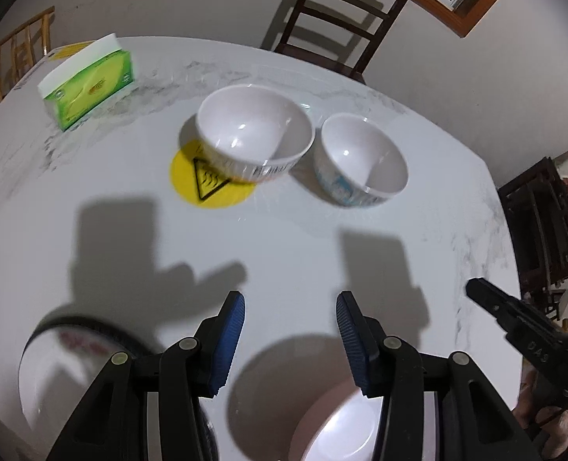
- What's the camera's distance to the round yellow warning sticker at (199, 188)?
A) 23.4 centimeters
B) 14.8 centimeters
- A
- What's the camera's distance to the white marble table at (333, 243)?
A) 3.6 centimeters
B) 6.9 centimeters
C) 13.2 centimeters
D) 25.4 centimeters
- D
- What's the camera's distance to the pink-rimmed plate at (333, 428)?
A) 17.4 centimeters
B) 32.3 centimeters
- A
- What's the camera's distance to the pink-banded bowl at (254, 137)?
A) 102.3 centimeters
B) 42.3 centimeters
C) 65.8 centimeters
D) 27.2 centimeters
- D
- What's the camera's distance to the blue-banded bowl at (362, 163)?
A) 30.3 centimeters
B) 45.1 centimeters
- A
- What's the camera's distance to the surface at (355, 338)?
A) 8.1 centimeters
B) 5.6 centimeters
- A
